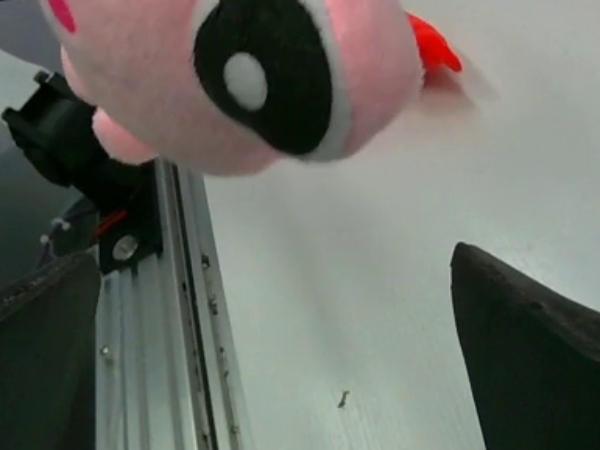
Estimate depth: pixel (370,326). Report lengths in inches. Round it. 17
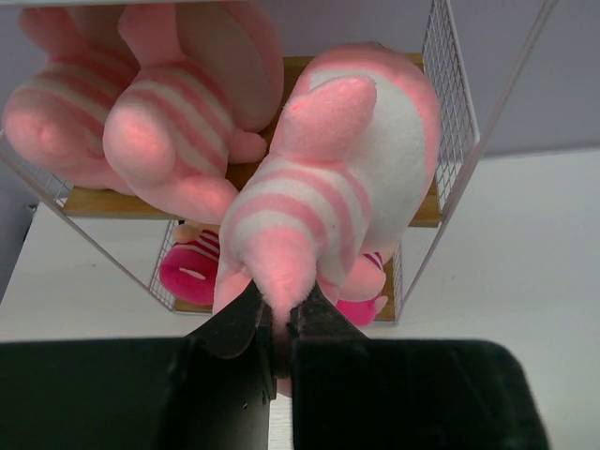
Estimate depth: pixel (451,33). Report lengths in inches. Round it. 10
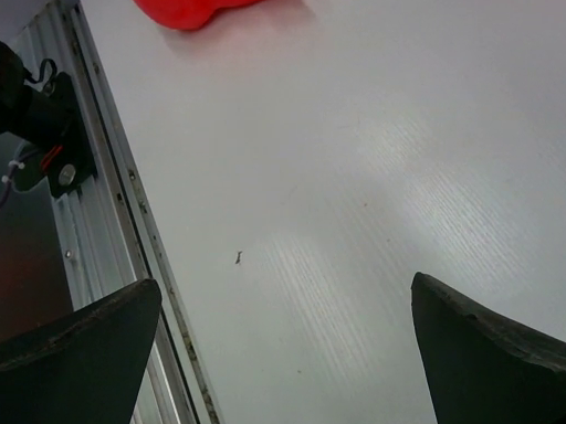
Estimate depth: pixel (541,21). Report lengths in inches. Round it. 13
